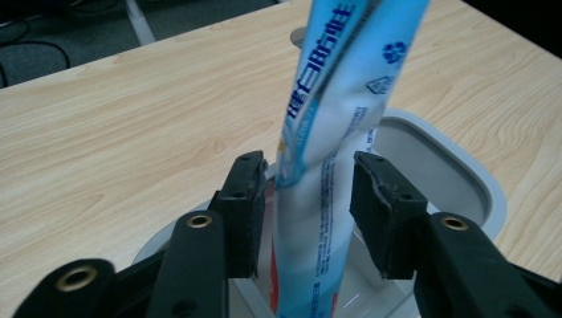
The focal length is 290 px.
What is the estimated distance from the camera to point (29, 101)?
28.9 cm

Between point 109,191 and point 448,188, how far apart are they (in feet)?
0.812

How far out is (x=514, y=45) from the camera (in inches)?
14.39

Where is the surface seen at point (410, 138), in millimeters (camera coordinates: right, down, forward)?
(67, -11, 149)

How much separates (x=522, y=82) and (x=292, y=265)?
36.7cm

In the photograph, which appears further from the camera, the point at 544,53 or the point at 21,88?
the point at 544,53

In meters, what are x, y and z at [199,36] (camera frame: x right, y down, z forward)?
(-0.101, -0.152, 0.354)

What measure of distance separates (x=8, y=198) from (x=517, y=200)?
0.427m

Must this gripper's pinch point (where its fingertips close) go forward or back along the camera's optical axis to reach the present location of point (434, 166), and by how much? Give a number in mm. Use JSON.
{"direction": "forward", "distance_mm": 30}

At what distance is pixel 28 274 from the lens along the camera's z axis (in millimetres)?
203

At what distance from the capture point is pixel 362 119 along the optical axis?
0.309ft

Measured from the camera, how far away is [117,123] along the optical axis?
0.278m

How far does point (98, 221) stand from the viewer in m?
0.225

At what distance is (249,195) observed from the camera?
0.076 meters

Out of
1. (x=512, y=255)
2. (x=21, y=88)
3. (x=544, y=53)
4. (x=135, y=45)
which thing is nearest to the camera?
(x=512, y=255)

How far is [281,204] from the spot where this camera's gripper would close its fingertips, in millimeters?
14

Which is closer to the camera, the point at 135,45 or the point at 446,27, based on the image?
the point at 446,27

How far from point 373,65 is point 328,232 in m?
0.070

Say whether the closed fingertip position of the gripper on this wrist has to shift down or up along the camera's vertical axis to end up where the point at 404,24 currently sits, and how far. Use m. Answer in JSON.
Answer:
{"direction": "up", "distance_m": 0.042}

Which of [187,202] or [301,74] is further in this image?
[187,202]

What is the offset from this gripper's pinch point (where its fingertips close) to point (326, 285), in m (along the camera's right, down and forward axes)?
(0.012, 0.052, 0.021)

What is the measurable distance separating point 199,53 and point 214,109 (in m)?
0.091

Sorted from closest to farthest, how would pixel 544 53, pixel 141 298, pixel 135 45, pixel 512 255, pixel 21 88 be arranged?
pixel 141 298 < pixel 512 255 < pixel 21 88 < pixel 544 53 < pixel 135 45

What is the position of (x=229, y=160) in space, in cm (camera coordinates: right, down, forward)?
(-4.6, 0.1, 26.0)

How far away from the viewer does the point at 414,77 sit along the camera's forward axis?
326 mm

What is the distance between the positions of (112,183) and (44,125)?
0.340 ft

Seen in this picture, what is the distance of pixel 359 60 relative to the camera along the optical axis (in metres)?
0.081
